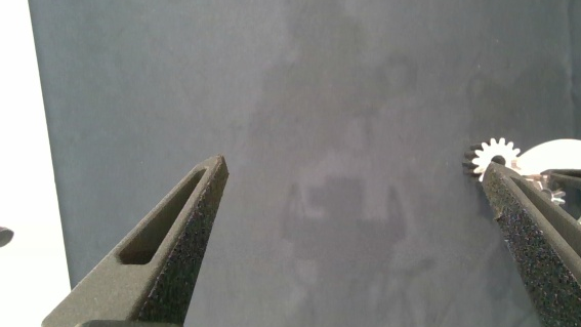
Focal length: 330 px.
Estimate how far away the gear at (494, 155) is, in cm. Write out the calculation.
Real size ≈ 5.2 cm
Endpoints: (468, 166), (514, 147)
Apparent size = √((514 - 468)² + (166 - 147)²) = 50 px
Distance from the camera = focal length · real size / apparent size = 330 · 5.2 / 50 = 34.3 cm
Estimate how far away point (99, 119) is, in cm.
37.7
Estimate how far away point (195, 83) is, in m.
0.37
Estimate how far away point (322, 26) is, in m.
0.37
